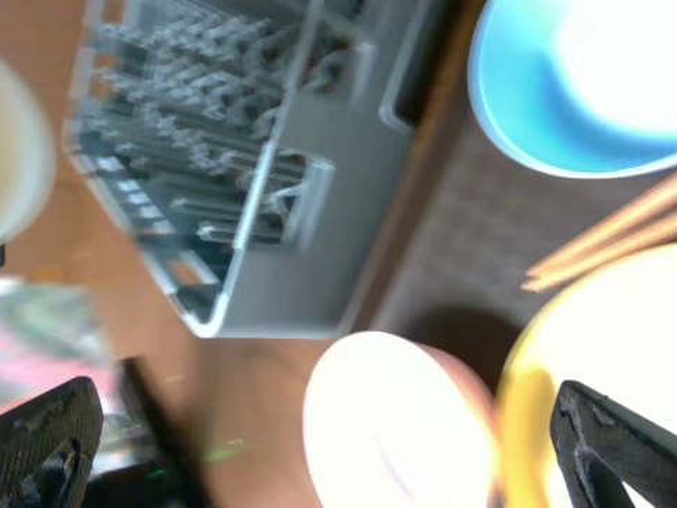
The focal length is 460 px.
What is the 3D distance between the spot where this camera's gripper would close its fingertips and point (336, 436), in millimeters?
210

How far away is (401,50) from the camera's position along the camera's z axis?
26.7cm

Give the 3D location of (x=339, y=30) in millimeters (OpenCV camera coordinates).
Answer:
(0, -119, 243)

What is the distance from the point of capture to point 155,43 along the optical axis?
594 mm

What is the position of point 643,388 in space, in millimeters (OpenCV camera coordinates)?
(130, 57, 199)

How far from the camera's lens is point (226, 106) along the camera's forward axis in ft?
1.483

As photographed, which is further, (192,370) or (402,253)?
(192,370)

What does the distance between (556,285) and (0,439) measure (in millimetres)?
227

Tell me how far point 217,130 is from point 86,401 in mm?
408

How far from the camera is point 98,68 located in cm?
58.5

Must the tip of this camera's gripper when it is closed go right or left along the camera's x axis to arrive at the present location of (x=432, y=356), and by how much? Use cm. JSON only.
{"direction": "right", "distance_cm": 5.1}

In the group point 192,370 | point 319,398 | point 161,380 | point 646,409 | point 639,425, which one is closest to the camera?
point 639,425

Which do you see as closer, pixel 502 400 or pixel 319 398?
pixel 502 400

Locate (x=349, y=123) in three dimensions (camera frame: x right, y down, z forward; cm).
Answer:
(0.6, -7.6, 26.8)

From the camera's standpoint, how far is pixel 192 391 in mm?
503

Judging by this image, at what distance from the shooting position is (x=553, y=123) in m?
0.223

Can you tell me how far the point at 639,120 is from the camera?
0.679 feet

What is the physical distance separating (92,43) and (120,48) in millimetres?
34

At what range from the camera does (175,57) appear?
1.794 ft

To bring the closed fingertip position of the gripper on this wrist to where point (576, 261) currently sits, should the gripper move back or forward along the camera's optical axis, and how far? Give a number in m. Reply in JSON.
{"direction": "forward", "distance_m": 0.127}

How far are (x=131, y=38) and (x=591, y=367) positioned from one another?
0.634 metres

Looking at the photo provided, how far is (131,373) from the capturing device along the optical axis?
0.607 meters

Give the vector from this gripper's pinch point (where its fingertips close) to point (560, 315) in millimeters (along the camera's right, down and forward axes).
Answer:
(104, -7, 116)

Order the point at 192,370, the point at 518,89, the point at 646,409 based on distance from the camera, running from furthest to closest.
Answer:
the point at 192,370 → the point at 518,89 → the point at 646,409

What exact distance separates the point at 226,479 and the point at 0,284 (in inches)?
26.34

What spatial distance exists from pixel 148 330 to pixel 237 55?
371 mm

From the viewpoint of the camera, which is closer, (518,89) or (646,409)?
(646,409)
